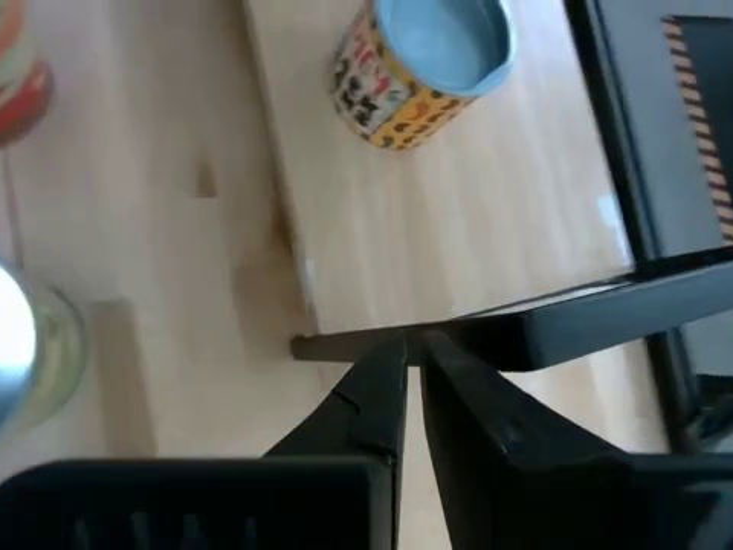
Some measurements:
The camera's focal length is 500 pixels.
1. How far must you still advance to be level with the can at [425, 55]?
0.119 m.
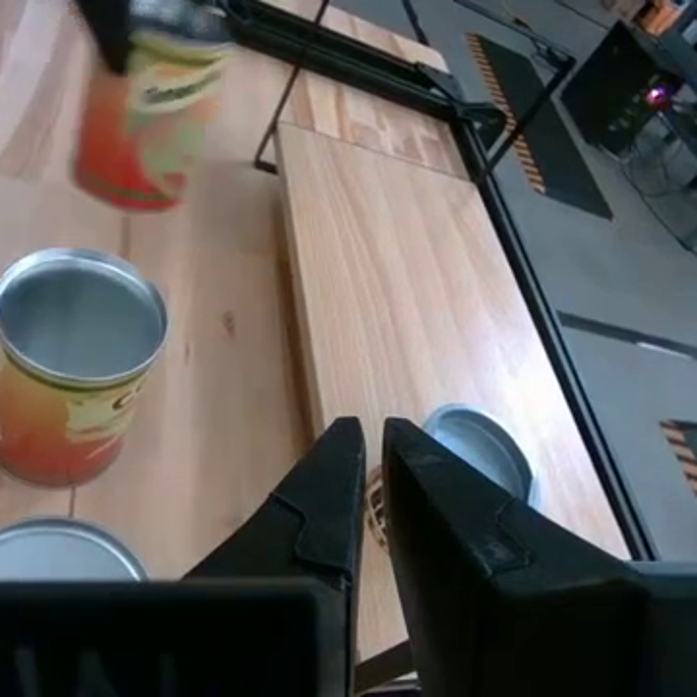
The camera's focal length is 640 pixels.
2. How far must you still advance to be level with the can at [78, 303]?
0.156 m.
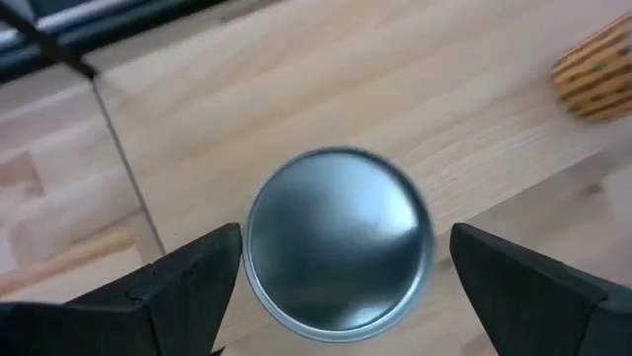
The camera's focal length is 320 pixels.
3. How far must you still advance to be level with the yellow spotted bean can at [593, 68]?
0.120 m.
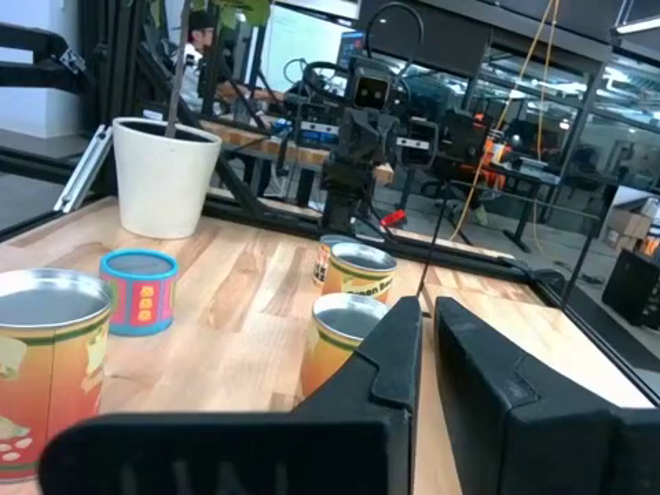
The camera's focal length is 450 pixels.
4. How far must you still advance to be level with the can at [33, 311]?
0.113 m.
